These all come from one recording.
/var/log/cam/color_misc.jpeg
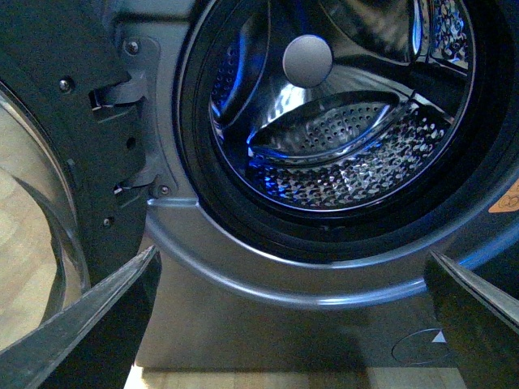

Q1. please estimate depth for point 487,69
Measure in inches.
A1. The depth of point 487,69 is 14.1 inches.

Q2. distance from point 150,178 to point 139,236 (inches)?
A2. distance from point 150,178 to point 139,236 is roughly 2.5 inches

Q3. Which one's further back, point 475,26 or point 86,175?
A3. Checking point 475,26 against point 86,175, the farther from the camera turns out to be point 475,26.

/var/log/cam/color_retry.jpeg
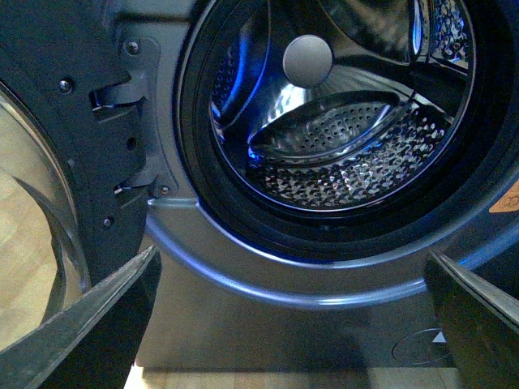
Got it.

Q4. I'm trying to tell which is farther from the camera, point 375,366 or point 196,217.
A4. Of point 375,366 and point 196,217, the more distant from the viewpoint is point 375,366.

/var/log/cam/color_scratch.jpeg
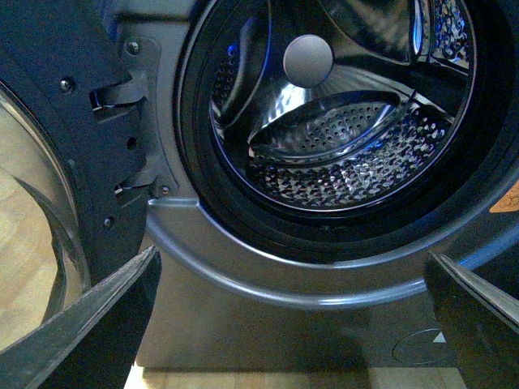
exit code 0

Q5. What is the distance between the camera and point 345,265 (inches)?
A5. The range from the camera to point 345,265 is 18.0 inches.

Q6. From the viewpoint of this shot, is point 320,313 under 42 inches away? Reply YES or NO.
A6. YES

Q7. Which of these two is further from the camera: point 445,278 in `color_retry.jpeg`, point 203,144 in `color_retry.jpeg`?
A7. Depth comparison of point 445,278 in `color_retry.jpeg` and point 203,144 in `color_retry.jpeg`: the farther is point 203,144 in `color_retry.jpeg`.

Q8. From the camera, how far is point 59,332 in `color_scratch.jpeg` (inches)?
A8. Point 59,332 in `color_scratch.jpeg` is at a depth of 2.5 inches.

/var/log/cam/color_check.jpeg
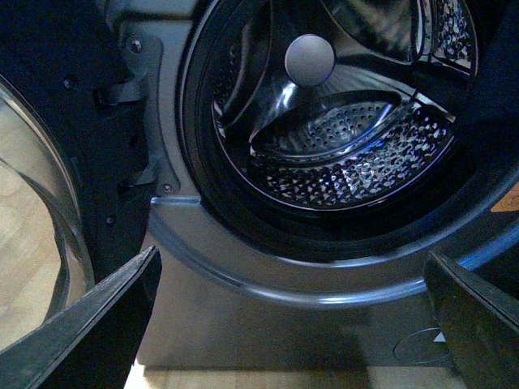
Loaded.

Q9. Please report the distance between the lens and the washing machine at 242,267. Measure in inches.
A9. The picture puts the washing machine at 242,267 at a depth of 17.6 inches.

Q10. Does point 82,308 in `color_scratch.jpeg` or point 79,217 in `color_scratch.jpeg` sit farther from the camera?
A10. Seen from the camera, of point 82,308 in `color_scratch.jpeg` and point 79,217 in `color_scratch.jpeg` the further one is point 79,217 in `color_scratch.jpeg`.

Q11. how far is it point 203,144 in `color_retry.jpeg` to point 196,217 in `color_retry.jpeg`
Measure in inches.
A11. The real-world distance between point 203,144 in `color_retry.jpeg` and point 196,217 in `color_retry.jpeg` is approximately 3.7 inches.

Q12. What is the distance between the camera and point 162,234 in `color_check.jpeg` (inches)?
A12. Point 162,234 in `color_check.jpeg` has a depth from the camera of 15.9 inches.

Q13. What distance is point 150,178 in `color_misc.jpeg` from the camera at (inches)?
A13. The range from the camera to point 150,178 in `color_misc.jpeg` is 13.6 inches.

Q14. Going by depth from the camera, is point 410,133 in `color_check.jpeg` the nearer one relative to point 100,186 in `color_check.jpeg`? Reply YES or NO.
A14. NO

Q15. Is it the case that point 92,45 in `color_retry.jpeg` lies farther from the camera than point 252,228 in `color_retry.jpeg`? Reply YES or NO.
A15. NO

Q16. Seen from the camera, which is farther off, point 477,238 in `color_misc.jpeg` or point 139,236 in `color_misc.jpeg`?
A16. Of point 477,238 in `color_misc.jpeg` and point 139,236 in `color_misc.jpeg`, the one with the larger depth is point 477,238 in `color_misc.jpeg`.

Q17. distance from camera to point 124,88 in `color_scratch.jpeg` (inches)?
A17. The depth of point 124,88 in `color_scratch.jpeg` is 11.0 inches.

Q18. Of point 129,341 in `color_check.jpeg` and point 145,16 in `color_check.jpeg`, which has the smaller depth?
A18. Of point 129,341 in `color_check.jpeg` and point 145,16 in `color_check.jpeg`, the camera is closer to point 129,341 in `color_check.jpeg`.

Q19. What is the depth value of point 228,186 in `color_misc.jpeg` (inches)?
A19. Point 228,186 in `color_misc.jpeg` appears at a camera distance of 16.1 inches.

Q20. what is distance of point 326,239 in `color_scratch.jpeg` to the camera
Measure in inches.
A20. The estimated depth of point 326,239 in `color_scratch.jpeg` from the camera is 18.1 inches.

